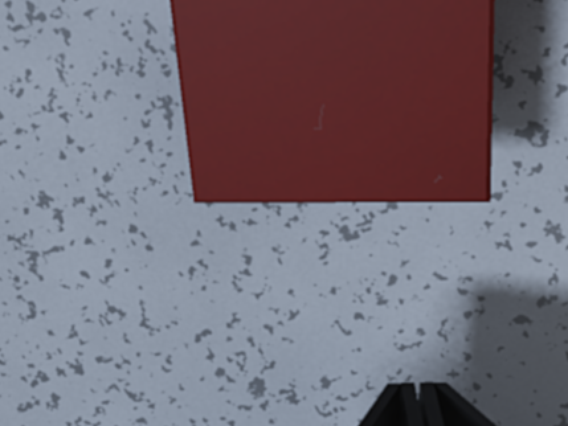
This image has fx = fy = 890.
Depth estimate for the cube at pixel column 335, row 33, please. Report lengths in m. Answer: 0.096 metres
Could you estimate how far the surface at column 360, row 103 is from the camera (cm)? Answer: 9.9 centimetres
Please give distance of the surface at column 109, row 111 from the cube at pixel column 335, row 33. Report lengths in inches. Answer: 2.3 inches
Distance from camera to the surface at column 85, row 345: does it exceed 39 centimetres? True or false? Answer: False
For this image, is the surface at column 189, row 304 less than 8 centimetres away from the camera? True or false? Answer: False
